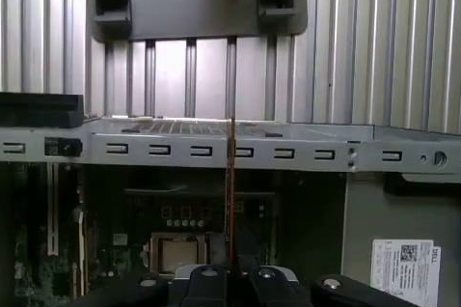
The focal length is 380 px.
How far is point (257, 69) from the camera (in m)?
0.37
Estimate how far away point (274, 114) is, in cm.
37.1
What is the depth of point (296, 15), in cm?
36.1
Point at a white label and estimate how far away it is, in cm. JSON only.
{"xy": [404, 265], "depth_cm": 22.8}
